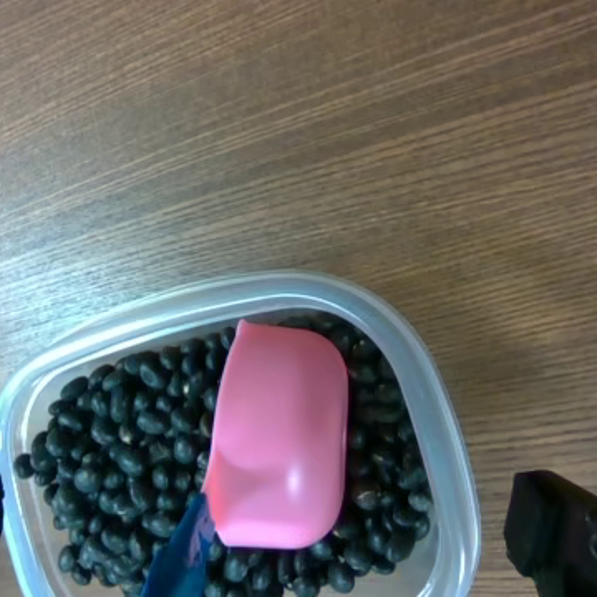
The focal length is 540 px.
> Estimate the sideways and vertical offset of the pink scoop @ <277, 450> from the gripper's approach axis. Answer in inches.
Right by 0.2 in; down by 1.4 in
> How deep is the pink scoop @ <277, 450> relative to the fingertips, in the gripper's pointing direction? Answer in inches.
Approximately 2.1 in
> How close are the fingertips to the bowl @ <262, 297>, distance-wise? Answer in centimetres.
Approximately 7.3 cm
